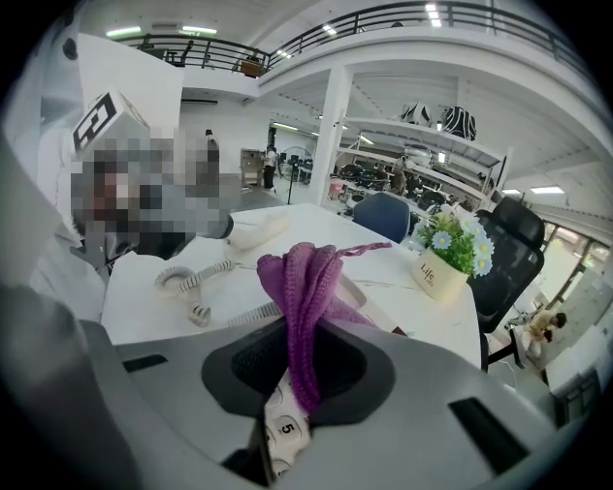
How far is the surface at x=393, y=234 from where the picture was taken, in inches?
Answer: The camera is 36.7 in from the surface at x=393, y=234.
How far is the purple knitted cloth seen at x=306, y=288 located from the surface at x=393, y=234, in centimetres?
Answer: That's roughly 103.3 cm.
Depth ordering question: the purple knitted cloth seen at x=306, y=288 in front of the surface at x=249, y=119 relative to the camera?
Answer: Yes.
